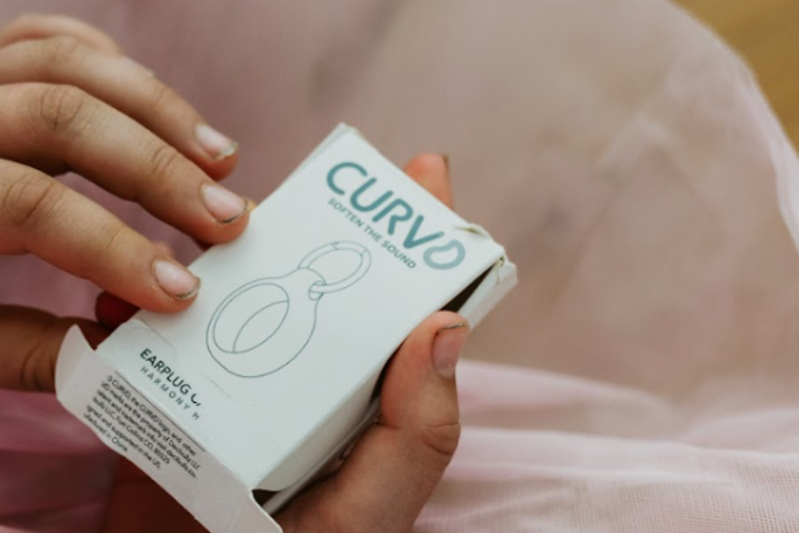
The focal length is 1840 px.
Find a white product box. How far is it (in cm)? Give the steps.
Location: (283, 340)
Endpoints: (137, 463), (437, 200)
Apparent span = sqrt((437 - 137)^2 + (463 - 200)^2) = 399 px
Physical span: about 8.4 cm
Depth = focal length * physical span / apparent span = 1840 * 8.4 / 399 = 38.7 cm
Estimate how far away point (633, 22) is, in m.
0.476
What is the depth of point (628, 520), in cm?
41.3
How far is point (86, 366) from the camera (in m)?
0.382
